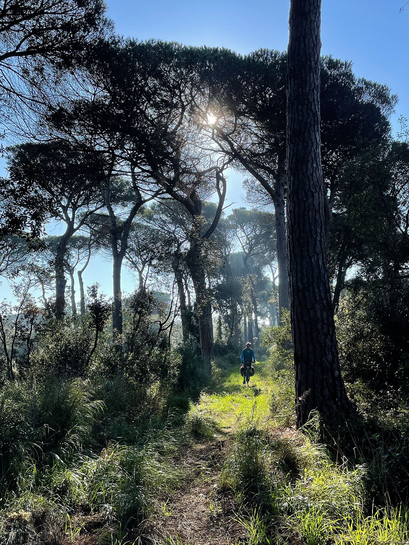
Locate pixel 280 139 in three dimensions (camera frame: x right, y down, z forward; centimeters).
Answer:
(232, -408, 984)

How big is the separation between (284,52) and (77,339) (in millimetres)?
9911

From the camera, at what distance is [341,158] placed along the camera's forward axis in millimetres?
10227

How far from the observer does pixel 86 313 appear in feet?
27.6

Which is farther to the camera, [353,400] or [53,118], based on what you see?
[53,118]

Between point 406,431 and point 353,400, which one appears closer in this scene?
point 406,431

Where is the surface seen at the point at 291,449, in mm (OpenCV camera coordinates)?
(868, 1772, 3215)

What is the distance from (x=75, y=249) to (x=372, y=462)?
2487cm

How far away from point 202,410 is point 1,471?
377 centimetres

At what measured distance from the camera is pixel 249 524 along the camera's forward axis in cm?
238

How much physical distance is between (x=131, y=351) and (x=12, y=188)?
15.3 ft

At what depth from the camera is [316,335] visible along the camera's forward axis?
13.7 ft

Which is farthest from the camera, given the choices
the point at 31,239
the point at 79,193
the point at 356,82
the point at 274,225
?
the point at 274,225

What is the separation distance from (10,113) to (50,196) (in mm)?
2273

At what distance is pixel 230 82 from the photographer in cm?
933

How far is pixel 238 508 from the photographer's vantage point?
8.73ft

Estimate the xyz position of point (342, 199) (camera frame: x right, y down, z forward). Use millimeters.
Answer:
(3800, -2030, 8875)

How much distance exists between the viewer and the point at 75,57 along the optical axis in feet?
20.9

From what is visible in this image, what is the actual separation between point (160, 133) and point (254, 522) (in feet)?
30.9

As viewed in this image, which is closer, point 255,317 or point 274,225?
point 274,225

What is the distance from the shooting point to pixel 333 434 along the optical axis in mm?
3535

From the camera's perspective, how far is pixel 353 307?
6.29 m

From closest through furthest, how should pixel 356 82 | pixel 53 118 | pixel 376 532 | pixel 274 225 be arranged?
pixel 376 532
pixel 53 118
pixel 356 82
pixel 274 225
